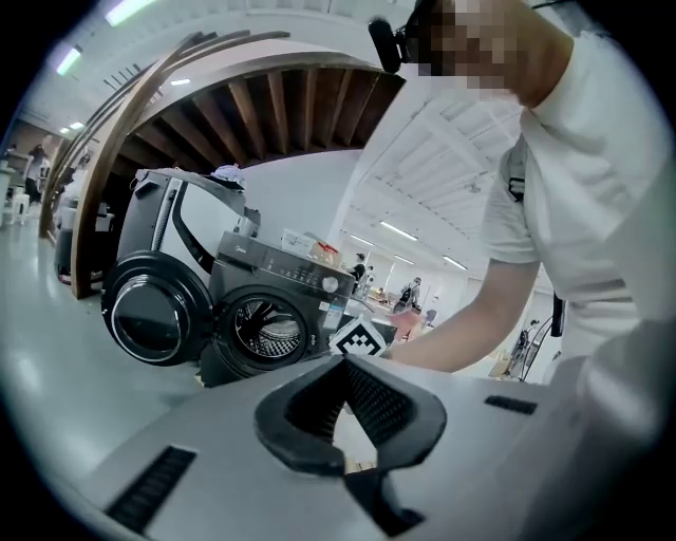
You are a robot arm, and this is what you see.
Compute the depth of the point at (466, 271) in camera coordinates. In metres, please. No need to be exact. The point at (466, 271) sits about 4.42 metres away.
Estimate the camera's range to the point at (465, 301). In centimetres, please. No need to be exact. That's 458 centimetres.
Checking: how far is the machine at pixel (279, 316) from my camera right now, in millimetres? Depth: 1059 millimetres.
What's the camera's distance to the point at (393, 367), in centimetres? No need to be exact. About 8 centimetres from the camera.
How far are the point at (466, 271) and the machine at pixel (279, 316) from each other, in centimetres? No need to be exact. Around 566 centimetres, point to point.
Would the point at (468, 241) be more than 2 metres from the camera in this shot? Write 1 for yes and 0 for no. 1
